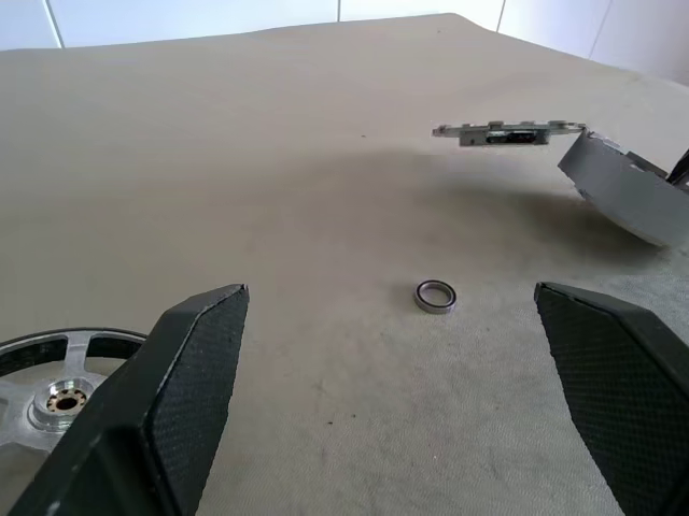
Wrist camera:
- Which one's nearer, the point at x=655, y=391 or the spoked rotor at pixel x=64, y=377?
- the point at x=655, y=391
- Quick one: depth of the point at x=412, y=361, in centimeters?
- 17.6 cm
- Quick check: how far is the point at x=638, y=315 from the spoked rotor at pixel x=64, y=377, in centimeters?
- 16.1 cm
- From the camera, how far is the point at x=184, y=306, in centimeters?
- 8.0 cm
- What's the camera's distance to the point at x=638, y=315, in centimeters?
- 7.3 cm
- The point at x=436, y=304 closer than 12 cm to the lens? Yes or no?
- no
